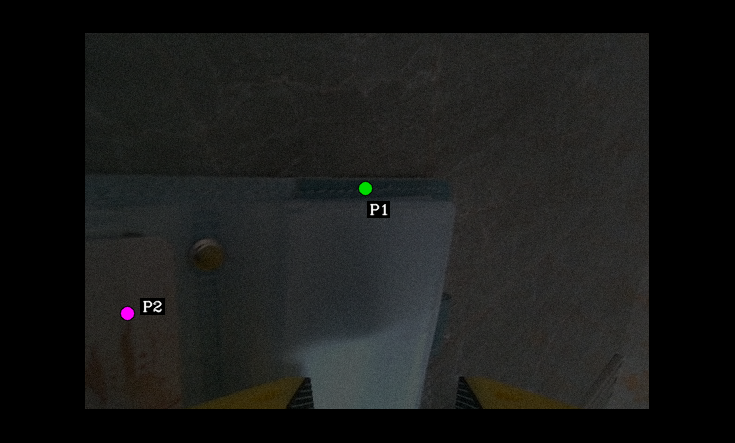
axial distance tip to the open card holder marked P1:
30 millimeters
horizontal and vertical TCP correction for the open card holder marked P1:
left: 5 millimeters; up: 45 millimeters
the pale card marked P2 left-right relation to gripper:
left
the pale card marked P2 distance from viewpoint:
61 millimeters
